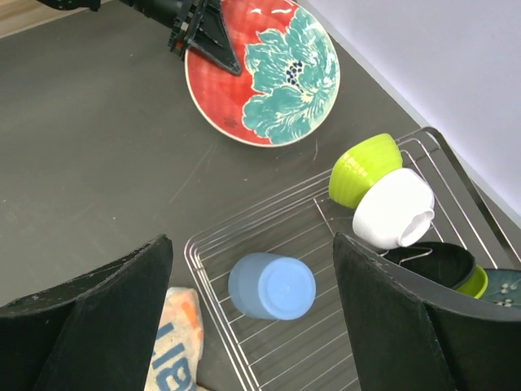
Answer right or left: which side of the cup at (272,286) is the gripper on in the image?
left
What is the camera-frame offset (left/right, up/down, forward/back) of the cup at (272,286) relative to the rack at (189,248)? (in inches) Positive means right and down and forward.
[4.5, 0.5, -5.7]
